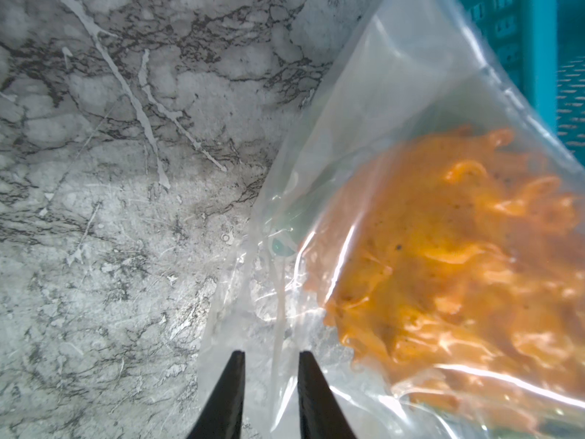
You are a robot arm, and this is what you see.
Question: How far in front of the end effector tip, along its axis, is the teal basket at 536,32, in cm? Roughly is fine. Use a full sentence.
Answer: The teal basket at 536,32 lies ahead of the gripper tips, along the gripper axis, by 5 centimetres.

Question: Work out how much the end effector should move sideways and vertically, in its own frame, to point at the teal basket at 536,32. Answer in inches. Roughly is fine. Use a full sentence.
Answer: To line the gripper up with the teal basket at 536,32 in its own frame, it should move 4 inches right and 4 inches up.

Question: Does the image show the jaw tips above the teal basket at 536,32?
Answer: No.

